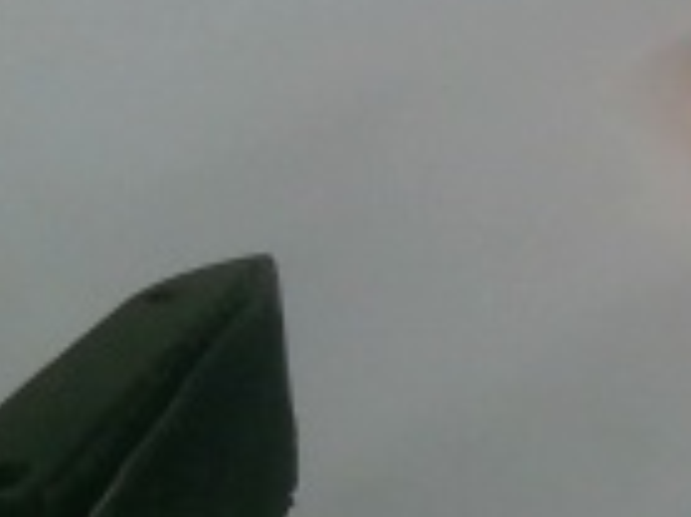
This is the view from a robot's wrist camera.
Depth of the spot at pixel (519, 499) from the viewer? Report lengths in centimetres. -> 18.6 centimetres.
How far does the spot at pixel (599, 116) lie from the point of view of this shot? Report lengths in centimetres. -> Around 23.4 centimetres.
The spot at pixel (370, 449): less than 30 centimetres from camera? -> Yes.
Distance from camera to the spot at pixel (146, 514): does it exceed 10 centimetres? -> No.
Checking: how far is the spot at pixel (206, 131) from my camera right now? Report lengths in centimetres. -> It's 23.8 centimetres away.
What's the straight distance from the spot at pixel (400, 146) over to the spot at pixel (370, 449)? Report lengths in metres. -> That's roughly 0.069 metres.
